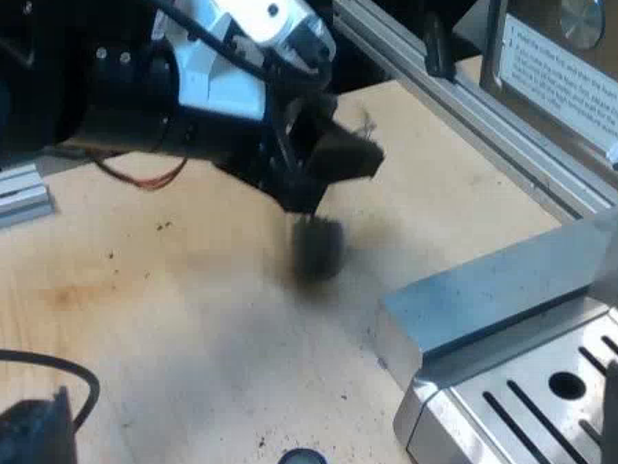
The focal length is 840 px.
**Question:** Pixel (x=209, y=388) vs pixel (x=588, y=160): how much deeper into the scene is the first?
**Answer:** 22.1 centimeters

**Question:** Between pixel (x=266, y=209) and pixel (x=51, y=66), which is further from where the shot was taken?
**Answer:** Pixel (x=266, y=209)

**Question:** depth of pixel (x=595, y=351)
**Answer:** 44.5 centimeters

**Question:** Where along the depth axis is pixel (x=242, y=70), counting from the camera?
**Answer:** 41.3 centimeters

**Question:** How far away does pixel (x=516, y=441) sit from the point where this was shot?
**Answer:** 40.3 centimeters

